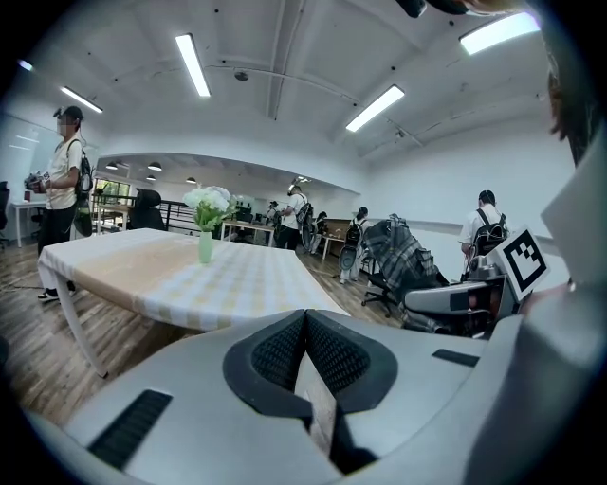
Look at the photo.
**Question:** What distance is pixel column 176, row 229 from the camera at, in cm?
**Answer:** Around 365.0 centimetres.

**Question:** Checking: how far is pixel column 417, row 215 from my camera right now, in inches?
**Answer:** Around 104.4 inches.

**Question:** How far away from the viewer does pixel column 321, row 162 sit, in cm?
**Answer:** Around 365.9 centimetres.

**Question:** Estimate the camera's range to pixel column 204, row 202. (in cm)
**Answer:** Around 48.1 centimetres.

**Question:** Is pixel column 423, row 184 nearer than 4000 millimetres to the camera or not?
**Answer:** Yep.

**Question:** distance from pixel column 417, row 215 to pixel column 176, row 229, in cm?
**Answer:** Around 658.5 centimetres.

